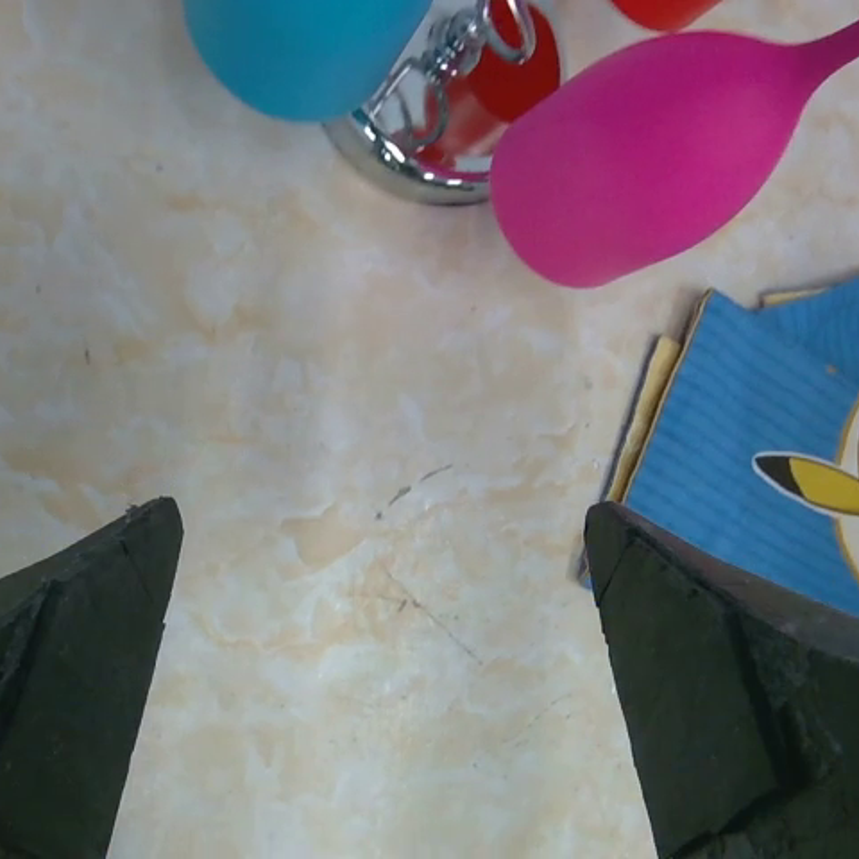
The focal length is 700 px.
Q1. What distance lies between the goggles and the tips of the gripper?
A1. This photo doesn't show any goggles.

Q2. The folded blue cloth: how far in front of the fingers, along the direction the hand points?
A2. 0.190 m.

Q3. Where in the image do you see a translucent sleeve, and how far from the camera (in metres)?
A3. No translucent sleeve in view, so I can't say.

